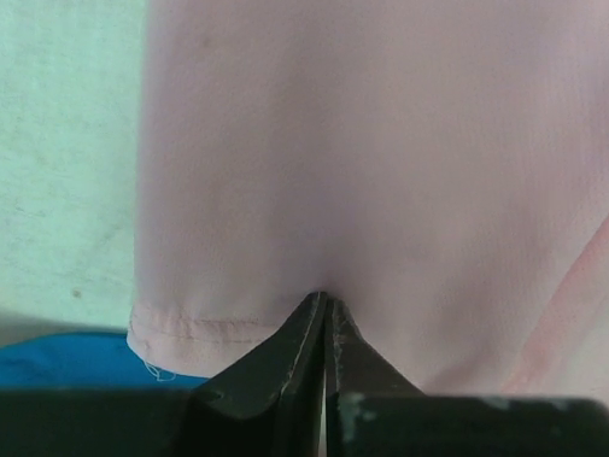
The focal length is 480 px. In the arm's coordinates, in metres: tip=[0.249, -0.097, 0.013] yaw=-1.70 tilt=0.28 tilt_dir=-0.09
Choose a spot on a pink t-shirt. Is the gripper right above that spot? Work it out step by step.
Pink t-shirt: at (382, 139)
Where the gripper would land: (326, 305)
Gap right in the image ≈ 0.015 m
Gap up in the image ≈ 0.054 m
Image right, in the arm's axes = (cos(yaw), sin(yaw)) = (cos(-1.70), sin(-1.70)) = (-0.129, -0.992)
Image up, in the arm's axes = (-sin(yaw), cos(yaw)) = (0.992, -0.129)
Move = gap right × image right + gap up × image up = 0.015 × (-0.129, -0.992) + 0.054 × (0.992, -0.129) = (0.052, -0.022) m
Target = tip + move = (0.249, -0.097) + (0.052, -0.022) = (0.301, -0.119) m
Distance to move = √(0.052² + (-0.022)²) = 0.056 m
Lined up (within 0.02 m)? 0.056 ≥ 0.02, so no
